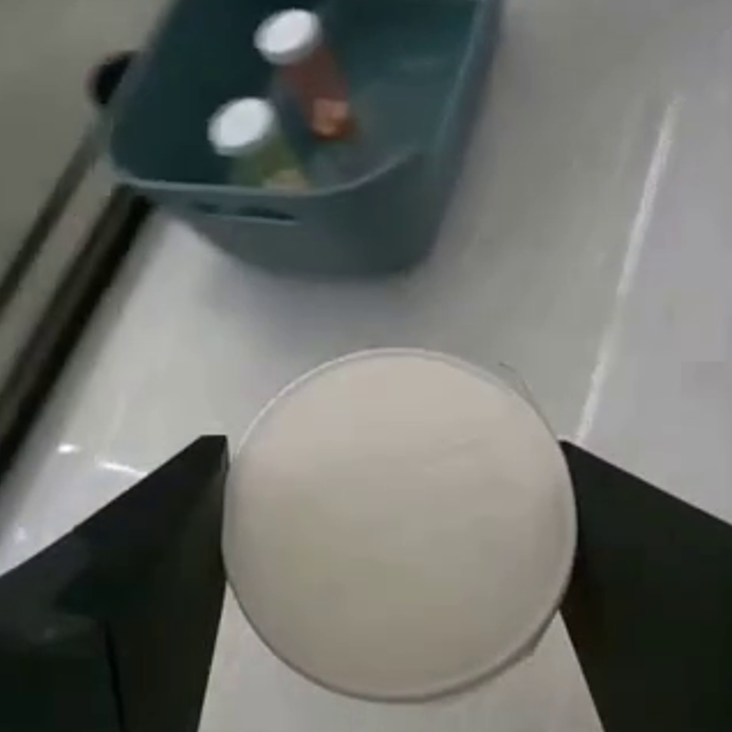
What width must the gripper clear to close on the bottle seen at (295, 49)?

2.5 centimeters

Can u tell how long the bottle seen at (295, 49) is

6.7 centimeters

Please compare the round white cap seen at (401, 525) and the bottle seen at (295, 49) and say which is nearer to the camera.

the round white cap

